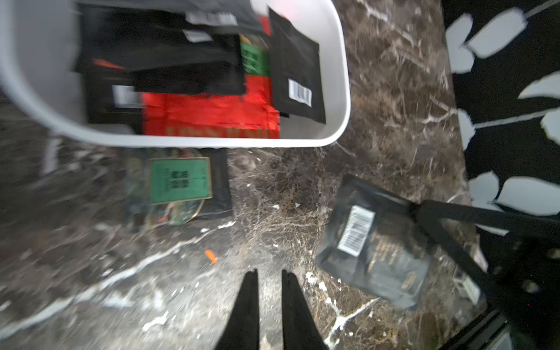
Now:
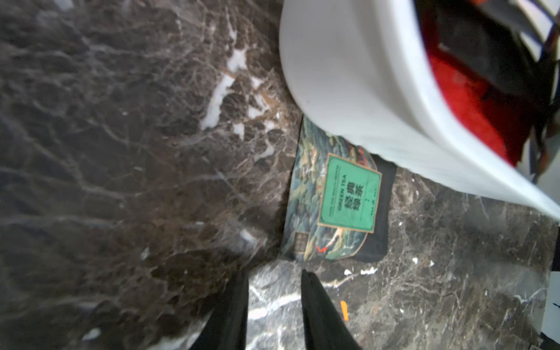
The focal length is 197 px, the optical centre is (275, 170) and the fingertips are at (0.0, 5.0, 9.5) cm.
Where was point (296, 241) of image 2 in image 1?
[136, 219]
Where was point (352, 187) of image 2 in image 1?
[176, 174]
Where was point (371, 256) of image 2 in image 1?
[215, 213]
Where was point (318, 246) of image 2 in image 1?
[156, 218]
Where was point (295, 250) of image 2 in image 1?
[137, 225]
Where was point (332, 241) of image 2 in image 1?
[168, 212]
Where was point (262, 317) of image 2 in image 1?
[131, 275]
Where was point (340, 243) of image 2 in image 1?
[176, 212]
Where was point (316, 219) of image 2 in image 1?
[147, 202]
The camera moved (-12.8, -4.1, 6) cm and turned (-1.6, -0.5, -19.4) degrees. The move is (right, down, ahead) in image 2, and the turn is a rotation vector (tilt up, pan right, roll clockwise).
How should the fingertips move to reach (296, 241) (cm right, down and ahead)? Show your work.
Match in image 1: (136, 219)
Lens distortion: small
Corrected for the turn = (136, 219) rotated by (1.6, 0.5, 19.4) degrees = (132, 165)
Shift in x = 132 - 296 = -164 px
Pixels from centre = 132 - 275 = -143 px
Depth = (focal length × move right - pixels from centre × move ahead) / shift = (197 × (-12.8) - (-143) × 6) / (-164) = (-2521.6 - (-858)) / (-164) = -1663.6 / (-164) = 10.1 cm
Right of the camera ≈ 1.1 cm
Down from the camera ≈ 3.4 cm
Offset = (right, down, depth) - fingertips = (1.1, 3.4, 10.1) - (0.0, 5.0, 9.5) = (1.1, -1.6, 0.6) cm
Between the fingers? maybe
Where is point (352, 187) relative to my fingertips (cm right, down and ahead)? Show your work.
Match in image 1: (176, 174)
Lens distortion: small
Corrected for the turn = (176, 174) rotated by (1.6, 0.5, 19.4) degrees = (183, 136)
Shift in x = 183 - 352 = -169 px
Pixels from centre = 183 - 275 = -92 px
Depth = (focal length × move right - pixels from centre × move ahead) / shift = (197 × (-12.8) - (-92) × 6) / (-169) = (-2521.6 - (-552)) / (-169) = -1969.6 / (-169) = 11.7 cm
Right of the camera = (x - centre x) × depth / focal length = (352 - 275) × 11.7 / 197 = 4.6 cm
Down from the camera = (y - centre y) × depth / focal length = (187 - 170) × 11.7 / 197 = 1.0 cm
Offset = (right, down, depth) - fingertips = (4.6, 1.0, 11.7) - (0.0, 5.0, 9.5) = (4.6, -4.0, 2.2) cm
Between the fingers? no
